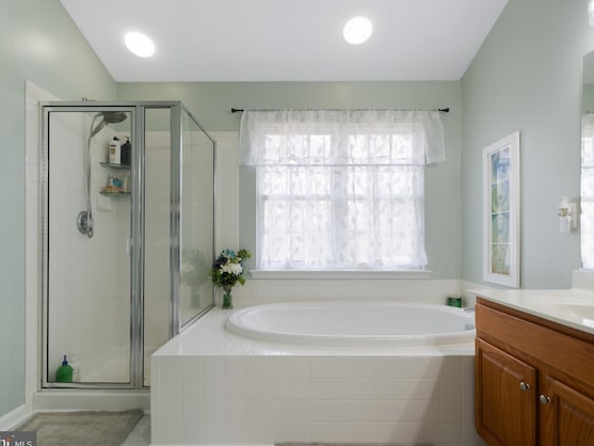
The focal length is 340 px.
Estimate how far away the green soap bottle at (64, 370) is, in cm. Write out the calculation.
Edge pixels: (65, 354), (63, 383)
True size ~ 18.0 cm
Apparent size = sqrt((65 - 63)**2 + (383 - 354)**2) = 29 px
Depth = focal length * true size / apparent size = 340 * 18.0 / 29 = 211.0 cm
